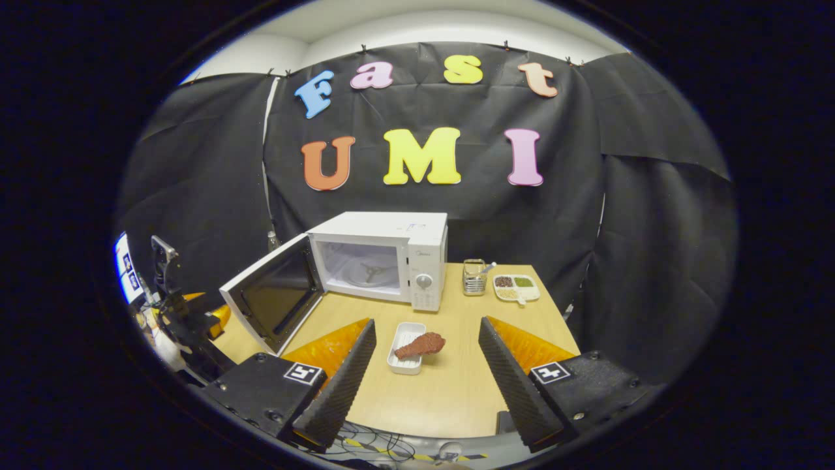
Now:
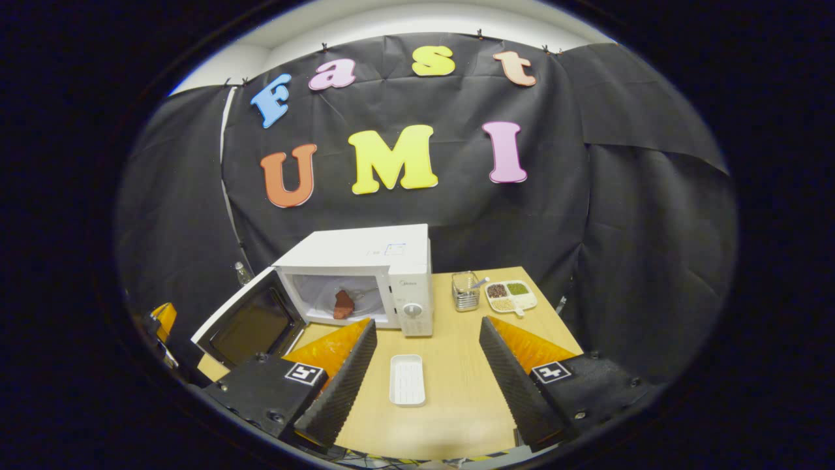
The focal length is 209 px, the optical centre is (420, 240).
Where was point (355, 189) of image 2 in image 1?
[386, 180]
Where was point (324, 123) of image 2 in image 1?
[363, 118]
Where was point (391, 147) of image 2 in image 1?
[421, 145]
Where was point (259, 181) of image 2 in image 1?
[298, 165]
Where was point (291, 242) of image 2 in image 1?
[321, 220]
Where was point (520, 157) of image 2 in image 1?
[537, 163]
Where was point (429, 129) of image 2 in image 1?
[456, 132]
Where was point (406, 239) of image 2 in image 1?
[427, 221]
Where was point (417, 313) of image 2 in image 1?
[427, 285]
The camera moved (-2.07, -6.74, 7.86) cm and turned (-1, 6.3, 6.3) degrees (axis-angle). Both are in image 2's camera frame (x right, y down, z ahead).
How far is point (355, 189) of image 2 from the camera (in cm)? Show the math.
In image 1: (386, 180)
Lens distortion: too large to triangulate
Depth by eye ≈ 82.8 cm
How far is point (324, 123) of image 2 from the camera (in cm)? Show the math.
In image 1: (363, 118)
Lens distortion: too large to triangulate
Depth by eye ≈ 69.4 cm
